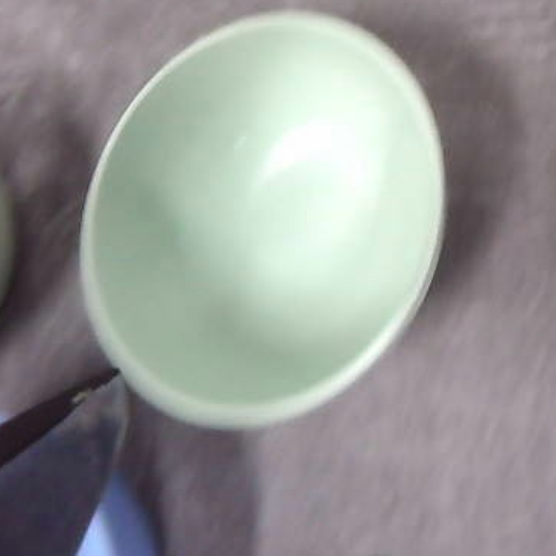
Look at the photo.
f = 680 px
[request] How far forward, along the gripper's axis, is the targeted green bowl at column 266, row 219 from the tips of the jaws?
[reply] roughly 6.2 inches
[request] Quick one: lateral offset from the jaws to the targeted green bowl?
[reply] 1.6 inches left
